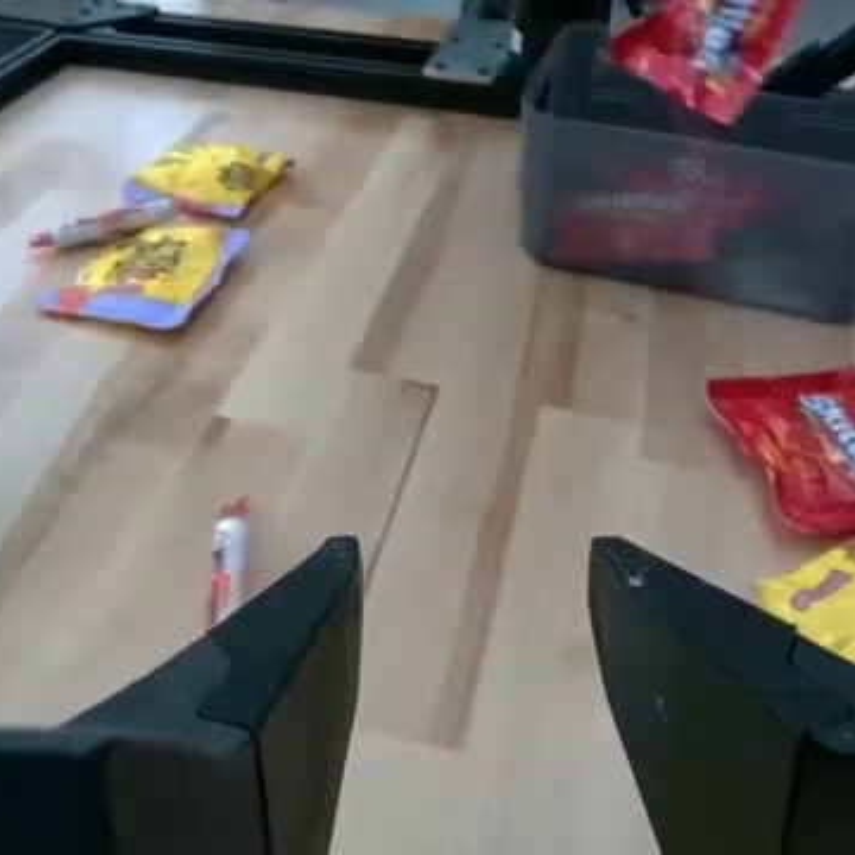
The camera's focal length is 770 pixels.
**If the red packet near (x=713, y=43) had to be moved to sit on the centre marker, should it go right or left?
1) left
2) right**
1

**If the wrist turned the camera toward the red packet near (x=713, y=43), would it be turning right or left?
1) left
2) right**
2

